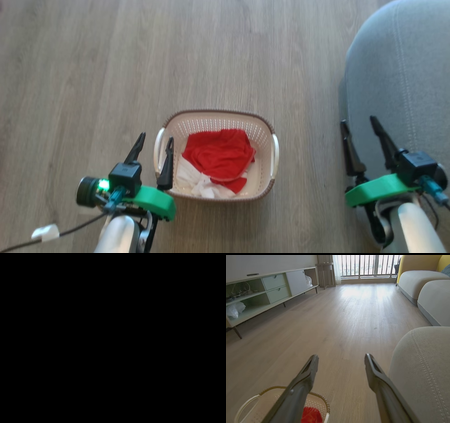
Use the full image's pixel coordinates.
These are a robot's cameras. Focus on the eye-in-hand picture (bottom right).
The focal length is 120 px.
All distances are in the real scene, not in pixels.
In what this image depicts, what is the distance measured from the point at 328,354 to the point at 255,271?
1.559m

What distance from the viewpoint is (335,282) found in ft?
9.578

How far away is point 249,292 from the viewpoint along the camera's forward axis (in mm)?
1215

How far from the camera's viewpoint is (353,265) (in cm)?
299.8

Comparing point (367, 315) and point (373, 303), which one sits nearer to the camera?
point (367, 315)

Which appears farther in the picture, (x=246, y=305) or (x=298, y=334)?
(x=246, y=305)

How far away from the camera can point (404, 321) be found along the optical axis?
112.8 centimetres

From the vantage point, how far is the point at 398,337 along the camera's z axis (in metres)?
0.920

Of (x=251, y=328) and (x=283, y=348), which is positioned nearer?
(x=283, y=348)

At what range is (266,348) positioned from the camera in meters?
0.968

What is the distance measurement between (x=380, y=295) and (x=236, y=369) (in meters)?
2.045

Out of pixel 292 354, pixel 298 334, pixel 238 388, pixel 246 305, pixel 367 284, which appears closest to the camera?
pixel 238 388

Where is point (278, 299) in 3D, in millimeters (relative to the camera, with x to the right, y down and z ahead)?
(-765, -509, 1498)

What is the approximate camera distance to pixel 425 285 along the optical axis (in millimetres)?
1100

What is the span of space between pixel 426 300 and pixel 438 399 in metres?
1.176

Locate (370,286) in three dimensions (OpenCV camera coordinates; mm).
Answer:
(748, -1222, 2644)

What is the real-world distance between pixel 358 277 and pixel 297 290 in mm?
1933

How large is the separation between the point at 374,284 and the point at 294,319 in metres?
2.313

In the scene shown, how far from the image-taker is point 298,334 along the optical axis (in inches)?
43.42

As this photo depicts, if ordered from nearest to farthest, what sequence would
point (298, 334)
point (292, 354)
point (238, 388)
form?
point (238, 388) → point (292, 354) → point (298, 334)

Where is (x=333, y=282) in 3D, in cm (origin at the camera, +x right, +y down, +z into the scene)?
(-12.0, -143.1, 291.0)

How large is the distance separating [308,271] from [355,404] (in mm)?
2327

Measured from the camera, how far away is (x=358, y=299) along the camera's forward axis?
1.876m
